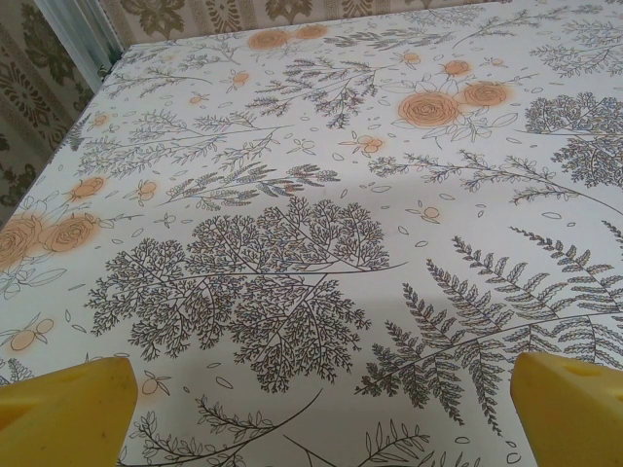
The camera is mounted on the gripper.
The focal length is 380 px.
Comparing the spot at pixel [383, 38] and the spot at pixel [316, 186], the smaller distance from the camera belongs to the spot at pixel [316, 186].
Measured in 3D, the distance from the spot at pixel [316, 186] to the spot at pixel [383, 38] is 183 mm.
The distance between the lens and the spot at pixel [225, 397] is 157 mm.
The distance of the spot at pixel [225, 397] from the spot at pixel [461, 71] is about 269 mm.
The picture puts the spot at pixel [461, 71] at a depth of 280 mm.
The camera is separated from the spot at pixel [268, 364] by 163 mm.
